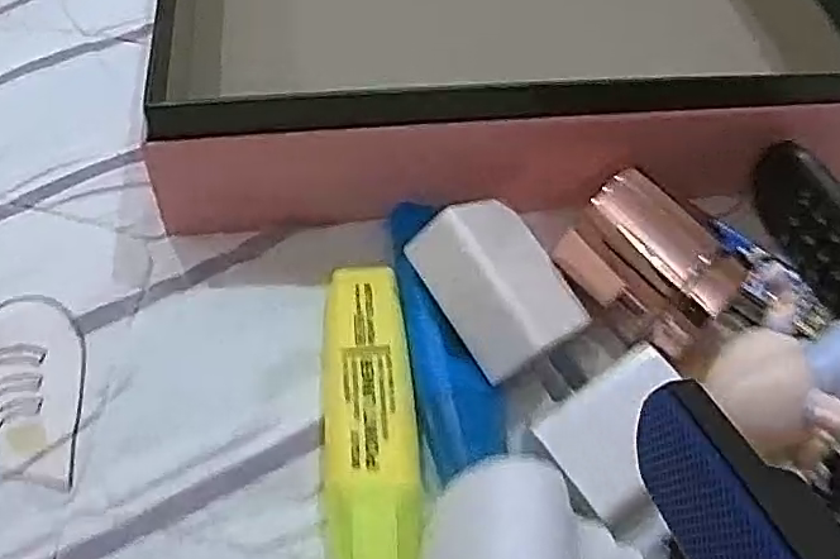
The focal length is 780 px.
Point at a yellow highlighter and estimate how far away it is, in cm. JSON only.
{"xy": [372, 487], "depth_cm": 19.4}
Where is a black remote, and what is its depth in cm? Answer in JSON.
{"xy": [807, 213], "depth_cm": 23.3}
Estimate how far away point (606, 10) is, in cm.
34.2
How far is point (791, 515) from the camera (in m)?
0.070
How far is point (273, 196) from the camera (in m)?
0.256
